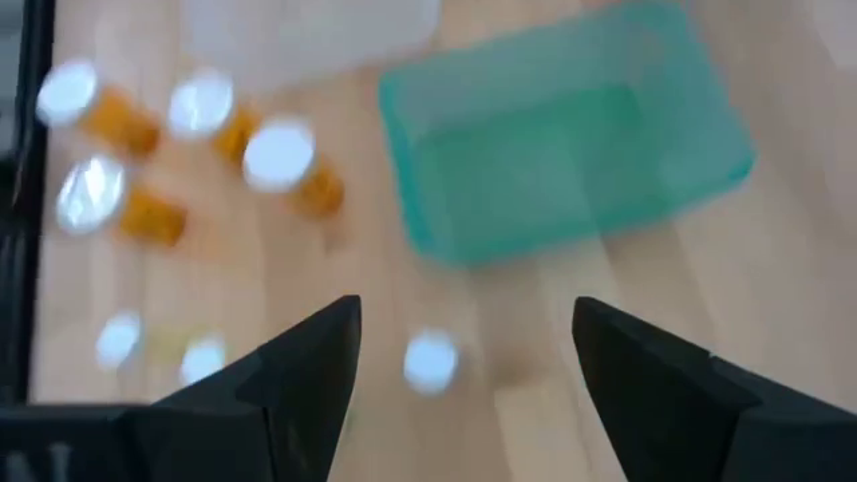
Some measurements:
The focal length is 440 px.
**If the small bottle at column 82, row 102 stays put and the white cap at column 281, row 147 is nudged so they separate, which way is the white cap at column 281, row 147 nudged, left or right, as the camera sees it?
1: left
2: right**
2

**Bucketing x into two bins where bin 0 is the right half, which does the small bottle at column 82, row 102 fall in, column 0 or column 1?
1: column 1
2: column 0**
1

